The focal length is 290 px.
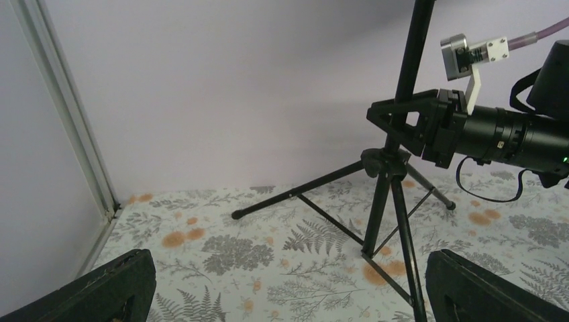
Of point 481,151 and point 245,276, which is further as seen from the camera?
point 245,276

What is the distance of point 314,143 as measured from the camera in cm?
63.9

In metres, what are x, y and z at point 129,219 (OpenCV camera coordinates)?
(-0.314, 0.118, 0.581)

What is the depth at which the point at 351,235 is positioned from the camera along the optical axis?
49.6 centimetres

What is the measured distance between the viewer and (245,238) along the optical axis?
54.0cm

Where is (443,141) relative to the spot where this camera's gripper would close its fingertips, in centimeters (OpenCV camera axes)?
(16.7, -5.5, 21.3)

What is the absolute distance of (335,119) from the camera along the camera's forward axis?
61.5cm

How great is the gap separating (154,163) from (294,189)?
0.33m

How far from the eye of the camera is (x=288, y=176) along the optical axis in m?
0.68

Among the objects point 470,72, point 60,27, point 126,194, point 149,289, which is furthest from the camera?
point 126,194

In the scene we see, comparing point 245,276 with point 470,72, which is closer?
point 470,72

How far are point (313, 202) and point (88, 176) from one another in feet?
1.52

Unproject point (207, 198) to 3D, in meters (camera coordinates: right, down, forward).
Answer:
(-0.173, 0.084, 0.643)

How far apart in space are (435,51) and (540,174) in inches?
13.64

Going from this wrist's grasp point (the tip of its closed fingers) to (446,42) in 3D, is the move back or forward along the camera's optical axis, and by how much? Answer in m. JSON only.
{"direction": "forward", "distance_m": 0.194}

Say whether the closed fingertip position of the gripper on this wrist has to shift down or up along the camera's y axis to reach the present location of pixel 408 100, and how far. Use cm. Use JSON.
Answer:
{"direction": "up", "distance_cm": 10.5}

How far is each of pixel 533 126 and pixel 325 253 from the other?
0.35m

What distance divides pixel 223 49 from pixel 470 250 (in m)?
0.57

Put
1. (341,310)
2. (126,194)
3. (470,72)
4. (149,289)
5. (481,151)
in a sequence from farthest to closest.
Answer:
(126,194) → (341,310) → (481,151) → (470,72) → (149,289)

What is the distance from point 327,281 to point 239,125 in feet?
1.11

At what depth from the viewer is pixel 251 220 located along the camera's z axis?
58.3 centimetres

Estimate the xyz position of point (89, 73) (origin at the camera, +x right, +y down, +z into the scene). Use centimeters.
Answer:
(-34.8, -15.4, 51.0)

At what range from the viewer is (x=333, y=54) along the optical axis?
0.54 meters

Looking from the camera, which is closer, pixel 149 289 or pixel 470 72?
pixel 149 289

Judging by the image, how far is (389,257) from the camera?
19.88 inches

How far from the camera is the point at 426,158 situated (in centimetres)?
32.7

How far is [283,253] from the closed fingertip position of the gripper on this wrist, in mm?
437
